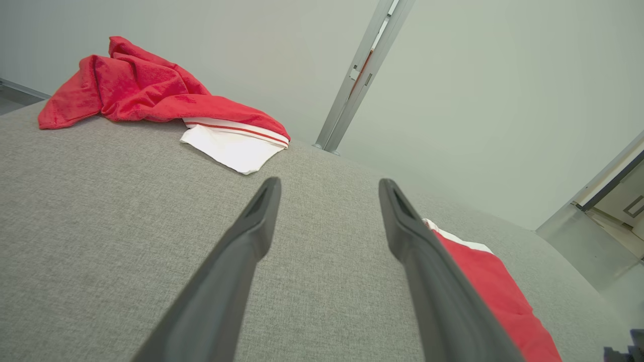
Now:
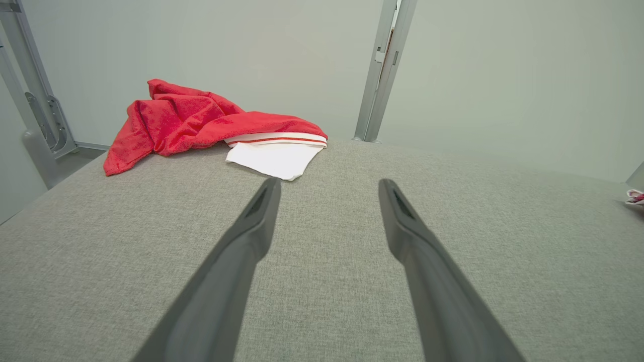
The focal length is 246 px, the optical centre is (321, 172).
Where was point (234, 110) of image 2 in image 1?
[199, 90]
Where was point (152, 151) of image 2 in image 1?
[98, 112]
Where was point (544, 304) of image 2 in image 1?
hidden
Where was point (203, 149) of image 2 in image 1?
[156, 123]
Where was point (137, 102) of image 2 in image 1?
[93, 57]
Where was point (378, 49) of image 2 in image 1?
[354, 67]
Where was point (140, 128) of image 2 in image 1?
[90, 86]
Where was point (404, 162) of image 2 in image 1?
[356, 177]
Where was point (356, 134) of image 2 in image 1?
[317, 142]
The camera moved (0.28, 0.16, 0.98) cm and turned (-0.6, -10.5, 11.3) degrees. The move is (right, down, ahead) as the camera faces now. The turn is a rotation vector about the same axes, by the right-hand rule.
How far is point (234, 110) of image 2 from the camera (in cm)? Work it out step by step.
Match in image 1: (199, 90)
Lens distortion: small
With the camera's turn undone = (199, 90) rotated by (0.6, 10.5, -11.3) degrees = (238, 113)
Shift in x = 238 - 234 = 4 px, too small to triangulate
Depth by eye ≈ 41.5 cm
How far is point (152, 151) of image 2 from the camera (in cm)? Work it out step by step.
Match in image 1: (98, 112)
Lens distortion: too large to triangulate
Depth by eye ≈ 33.6 cm
